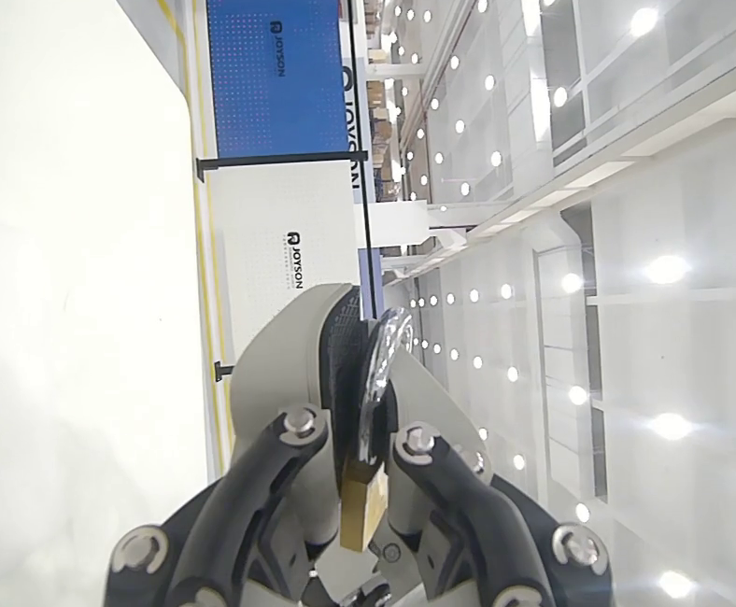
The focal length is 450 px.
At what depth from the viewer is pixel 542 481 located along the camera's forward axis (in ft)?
30.282

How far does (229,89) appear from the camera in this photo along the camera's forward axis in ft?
9.950

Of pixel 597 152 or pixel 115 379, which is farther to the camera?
pixel 597 152

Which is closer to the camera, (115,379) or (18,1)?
(18,1)

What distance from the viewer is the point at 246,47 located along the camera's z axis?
303.2 centimetres

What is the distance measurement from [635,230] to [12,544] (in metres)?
8.619

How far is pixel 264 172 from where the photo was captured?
3.062 m

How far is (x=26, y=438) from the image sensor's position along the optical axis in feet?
0.889

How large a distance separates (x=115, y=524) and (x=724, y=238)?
304.66 inches

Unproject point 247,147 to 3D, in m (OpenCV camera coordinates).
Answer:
(-0.807, -1.051, 3.052)

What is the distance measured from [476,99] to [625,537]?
9445 millimetres

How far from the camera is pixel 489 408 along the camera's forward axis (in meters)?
10.862

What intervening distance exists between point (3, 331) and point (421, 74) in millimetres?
12894

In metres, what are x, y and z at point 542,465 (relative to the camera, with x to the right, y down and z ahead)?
(3.743, 3.471, 9.287)

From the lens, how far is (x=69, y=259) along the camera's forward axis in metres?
0.332

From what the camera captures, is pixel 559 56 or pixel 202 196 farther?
pixel 559 56

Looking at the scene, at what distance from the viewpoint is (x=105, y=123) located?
402 millimetres
